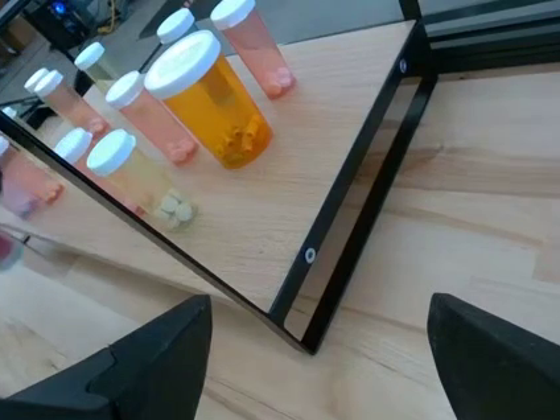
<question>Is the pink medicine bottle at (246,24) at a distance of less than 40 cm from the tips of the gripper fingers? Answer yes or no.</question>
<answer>Yes.</answer>
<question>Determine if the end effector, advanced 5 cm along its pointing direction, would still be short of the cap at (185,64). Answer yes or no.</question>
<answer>Yes.</answer>
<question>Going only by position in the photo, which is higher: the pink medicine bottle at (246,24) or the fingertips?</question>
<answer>The pink medicine bottle at (246,24).</answer>
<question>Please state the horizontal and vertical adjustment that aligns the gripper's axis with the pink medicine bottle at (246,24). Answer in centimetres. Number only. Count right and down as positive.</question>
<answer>(-2.5, -7.9)</answer>
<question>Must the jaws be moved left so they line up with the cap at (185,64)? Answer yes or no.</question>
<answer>Yes.</answer>
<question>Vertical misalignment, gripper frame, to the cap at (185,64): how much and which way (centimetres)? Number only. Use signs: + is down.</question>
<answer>-6.0</answer>
